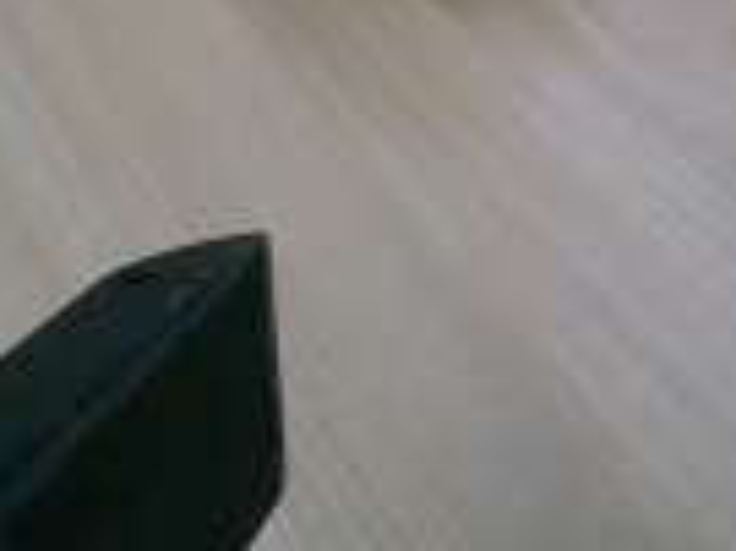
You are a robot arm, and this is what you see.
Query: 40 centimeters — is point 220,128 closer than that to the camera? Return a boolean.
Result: True
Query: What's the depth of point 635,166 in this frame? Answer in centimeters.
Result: 18.3 centimeters, roughly.
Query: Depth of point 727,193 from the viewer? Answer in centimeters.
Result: The camera is 17.7 centimeters from point 727,193.
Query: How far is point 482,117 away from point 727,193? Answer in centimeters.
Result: Roughly 4.2 centimeters.
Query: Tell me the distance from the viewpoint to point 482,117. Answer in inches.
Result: It's about 7.6 inches away.
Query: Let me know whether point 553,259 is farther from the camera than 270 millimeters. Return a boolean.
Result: False
